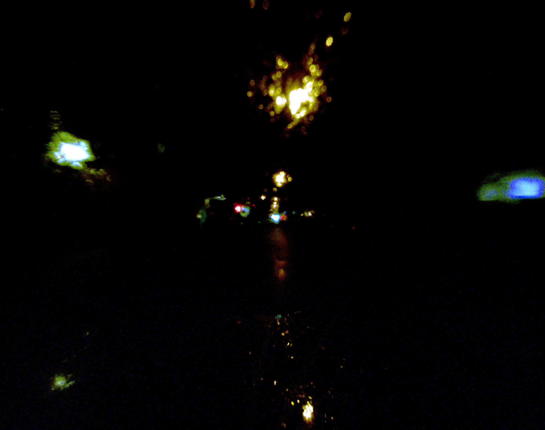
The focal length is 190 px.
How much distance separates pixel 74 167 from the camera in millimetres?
22520

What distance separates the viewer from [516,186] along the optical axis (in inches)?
306

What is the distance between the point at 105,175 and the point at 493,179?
26.7 metres

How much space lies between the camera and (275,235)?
1562 centimetres

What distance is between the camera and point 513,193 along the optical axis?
311 inches

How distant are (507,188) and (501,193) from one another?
1.04 feet

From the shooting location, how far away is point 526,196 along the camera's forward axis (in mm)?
7495

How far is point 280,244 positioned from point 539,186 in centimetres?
1046

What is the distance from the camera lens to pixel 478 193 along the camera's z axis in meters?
8.46

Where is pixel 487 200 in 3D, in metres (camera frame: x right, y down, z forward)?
(9.43, -0.72, 8.42)

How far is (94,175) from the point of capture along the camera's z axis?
57.6ft

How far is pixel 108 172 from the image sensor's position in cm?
1754

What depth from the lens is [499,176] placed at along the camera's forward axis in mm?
7691

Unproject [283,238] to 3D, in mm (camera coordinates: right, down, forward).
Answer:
(675, 1502, 13659)

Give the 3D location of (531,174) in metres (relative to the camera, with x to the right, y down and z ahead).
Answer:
(9.32, -1.53, 6.91)
